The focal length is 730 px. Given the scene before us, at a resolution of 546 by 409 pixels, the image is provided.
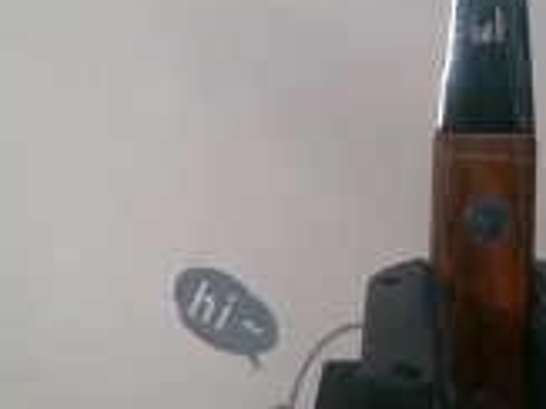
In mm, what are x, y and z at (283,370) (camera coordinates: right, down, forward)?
(3, 44, 193)

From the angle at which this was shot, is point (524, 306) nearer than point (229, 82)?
Yes

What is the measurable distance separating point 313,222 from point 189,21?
6.8 cm

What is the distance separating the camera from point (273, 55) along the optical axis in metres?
0.208

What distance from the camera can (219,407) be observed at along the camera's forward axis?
19.7cm

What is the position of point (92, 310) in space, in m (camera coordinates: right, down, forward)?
(-0.049, 0.030, 0.214)

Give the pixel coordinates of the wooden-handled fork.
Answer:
(480, 232)

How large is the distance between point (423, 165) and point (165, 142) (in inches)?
2.87

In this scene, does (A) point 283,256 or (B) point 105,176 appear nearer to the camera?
(A) point 283,256

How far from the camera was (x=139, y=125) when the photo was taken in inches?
8.58

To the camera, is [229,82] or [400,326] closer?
[400,326]

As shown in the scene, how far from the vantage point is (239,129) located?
0.208 metres

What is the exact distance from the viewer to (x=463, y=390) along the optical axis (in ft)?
0.276

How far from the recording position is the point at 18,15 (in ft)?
0.777

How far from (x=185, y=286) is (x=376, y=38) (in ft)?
0.278

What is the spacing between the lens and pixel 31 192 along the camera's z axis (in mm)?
226

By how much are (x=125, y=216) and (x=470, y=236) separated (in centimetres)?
14.9

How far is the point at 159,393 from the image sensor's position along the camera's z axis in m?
0.203
